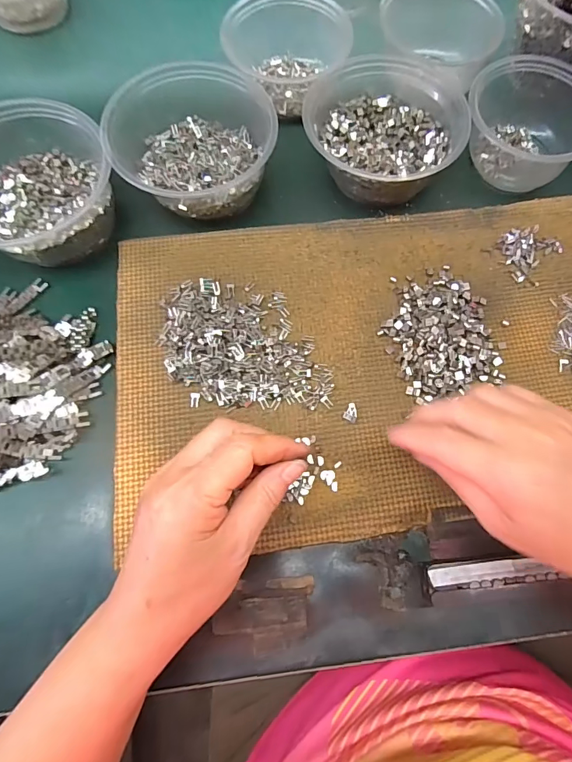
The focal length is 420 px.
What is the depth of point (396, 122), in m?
0.347
